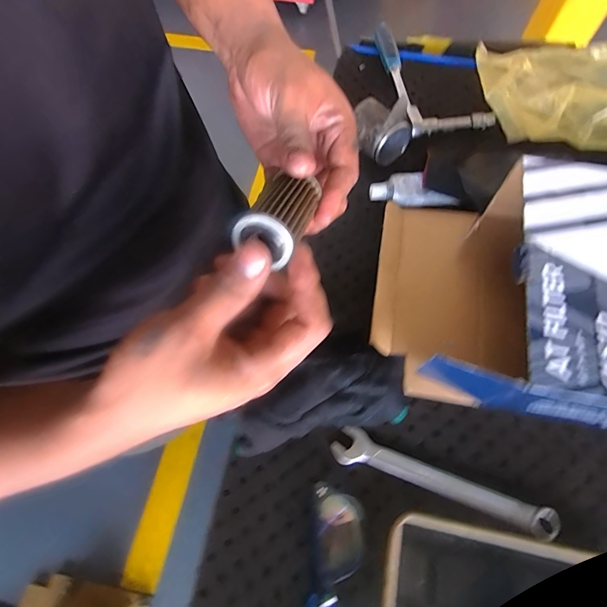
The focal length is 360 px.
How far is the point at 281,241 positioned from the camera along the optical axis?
20.1 cm

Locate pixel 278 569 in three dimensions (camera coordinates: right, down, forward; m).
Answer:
(-0.019, 0.201, 0.274)

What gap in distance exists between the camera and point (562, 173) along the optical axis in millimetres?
298

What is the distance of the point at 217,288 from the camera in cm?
18.8

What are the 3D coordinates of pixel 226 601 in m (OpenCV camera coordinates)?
(-0.056, 0.216, 0.264)

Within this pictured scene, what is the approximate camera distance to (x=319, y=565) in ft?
0.896

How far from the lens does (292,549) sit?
28.0 cm

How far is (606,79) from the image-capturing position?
0.428 metres

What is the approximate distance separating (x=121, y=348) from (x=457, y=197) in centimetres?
34.3

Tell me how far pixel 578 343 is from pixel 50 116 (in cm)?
34.5

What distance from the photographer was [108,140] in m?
0.227

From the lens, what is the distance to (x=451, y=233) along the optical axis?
1.226ft

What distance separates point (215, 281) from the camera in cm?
19.0

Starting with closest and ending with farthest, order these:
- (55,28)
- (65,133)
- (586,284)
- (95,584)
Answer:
(55,28) < (65,133) < (586,284) < (95,584)

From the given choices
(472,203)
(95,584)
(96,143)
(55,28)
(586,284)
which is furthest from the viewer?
(95,584)

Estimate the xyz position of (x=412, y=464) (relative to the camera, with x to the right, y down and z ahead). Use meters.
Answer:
(0.088, 0.130, 0.294)

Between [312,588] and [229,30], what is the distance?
406 mm

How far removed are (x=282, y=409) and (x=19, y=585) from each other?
4.204ft

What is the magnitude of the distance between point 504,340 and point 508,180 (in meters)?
0.139

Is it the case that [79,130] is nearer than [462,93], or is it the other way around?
[79,130]

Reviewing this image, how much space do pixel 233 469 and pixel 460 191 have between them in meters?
0.345

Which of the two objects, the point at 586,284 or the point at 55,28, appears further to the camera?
the point at 586,284

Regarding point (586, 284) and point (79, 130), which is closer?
point (79, 130)
